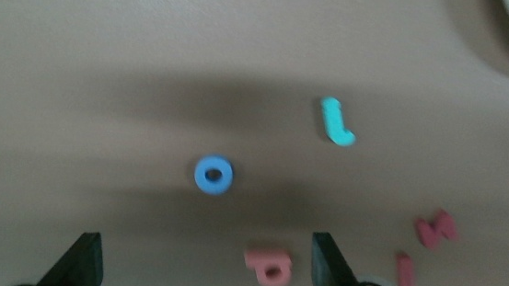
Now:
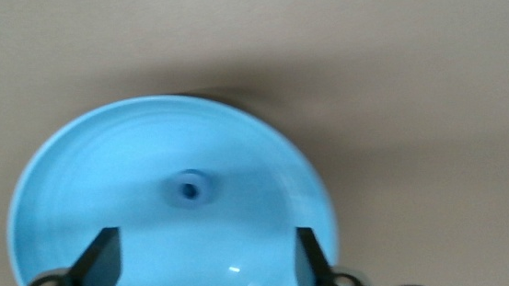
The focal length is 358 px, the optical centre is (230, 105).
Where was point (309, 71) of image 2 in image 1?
out of view
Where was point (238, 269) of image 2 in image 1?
out of view
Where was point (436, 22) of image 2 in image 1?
out of view
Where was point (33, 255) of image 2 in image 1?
out of view
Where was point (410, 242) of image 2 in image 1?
out of view
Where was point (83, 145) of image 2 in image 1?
out of view
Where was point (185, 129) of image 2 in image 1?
out of view
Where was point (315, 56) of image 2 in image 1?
out of view
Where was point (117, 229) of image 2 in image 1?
on the gripper
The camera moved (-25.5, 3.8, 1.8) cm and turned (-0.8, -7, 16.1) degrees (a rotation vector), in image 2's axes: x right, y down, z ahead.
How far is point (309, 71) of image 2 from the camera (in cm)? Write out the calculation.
Match in image 1: out of view, so can't triangulate
Depth ≈ 21.8 cm
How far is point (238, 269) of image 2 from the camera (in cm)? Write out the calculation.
Match in image 1: out of view, so can't triangulate
Depth ≈ 23.8 cm
